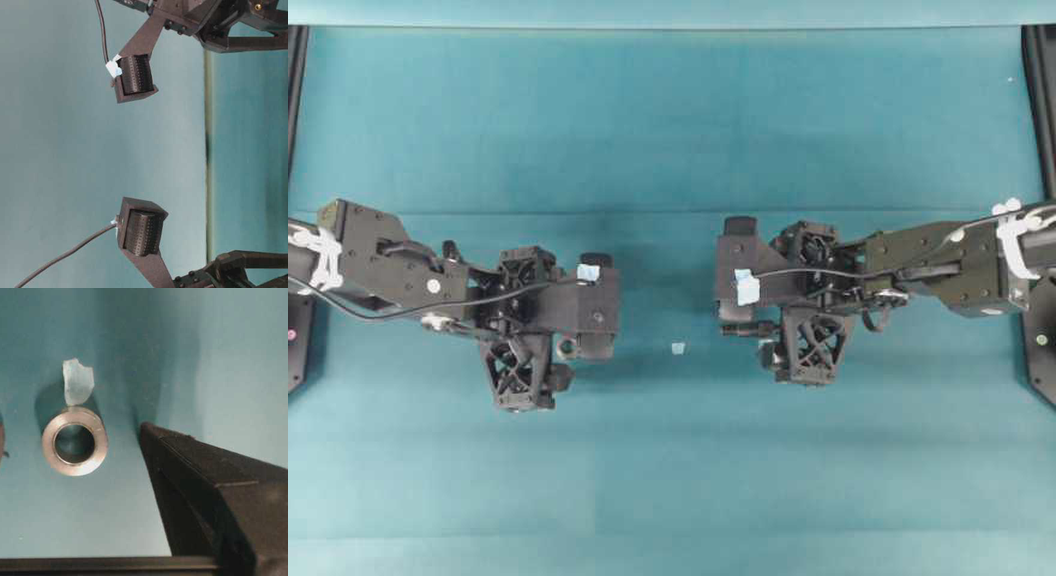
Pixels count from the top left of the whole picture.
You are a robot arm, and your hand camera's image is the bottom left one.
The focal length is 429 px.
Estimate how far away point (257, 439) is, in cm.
17.3
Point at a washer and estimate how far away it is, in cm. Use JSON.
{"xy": [75, 440], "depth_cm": 17.3}
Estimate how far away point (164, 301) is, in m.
0.16
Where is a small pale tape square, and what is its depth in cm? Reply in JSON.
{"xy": [78, 381], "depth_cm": 16.8}
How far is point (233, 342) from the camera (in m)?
0.17
